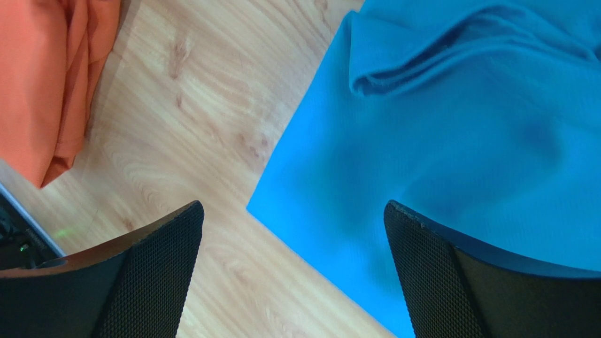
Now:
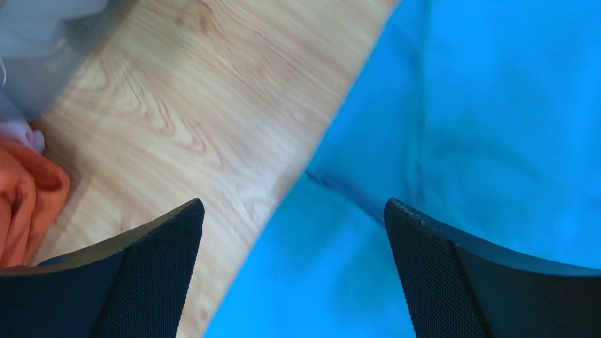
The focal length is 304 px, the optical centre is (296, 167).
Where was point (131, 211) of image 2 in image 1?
[185, 28]
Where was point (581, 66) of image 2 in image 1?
out of view
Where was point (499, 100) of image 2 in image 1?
out of view
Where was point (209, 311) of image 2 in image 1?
[270, 139]
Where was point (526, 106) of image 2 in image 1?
out of view
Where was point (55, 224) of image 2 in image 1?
[113, 53]
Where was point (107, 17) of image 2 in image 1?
out of view
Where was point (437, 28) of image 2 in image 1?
out of view
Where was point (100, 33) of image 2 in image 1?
out of view
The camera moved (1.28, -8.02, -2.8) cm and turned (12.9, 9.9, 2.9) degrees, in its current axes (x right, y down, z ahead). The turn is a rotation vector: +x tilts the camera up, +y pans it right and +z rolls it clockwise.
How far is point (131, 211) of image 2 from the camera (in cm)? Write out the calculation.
Same point in image 1: (185, 28)
Lens distortion: small
Without the rotation = (185, 28) rotated by (-12.9, -9.9, -2.9) degrees = (126, 104)
Disparity in y = 104 - 211 = -107 px
Pixels from centre = 104 - 167 = -63 px
Depth = (focal length * move down - pixels from centre * move ahead) / disparity = (304 * (-8.02) - (-63) * (-2.8)) / (-107) = (-2438.08 - 176.4) / (-107) = -2614.48 / (-107) = 24.4 cm
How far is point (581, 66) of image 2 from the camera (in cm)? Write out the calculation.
Same point in image 1: out of view, so can't triangulate
Depth ~ 16.5 cm
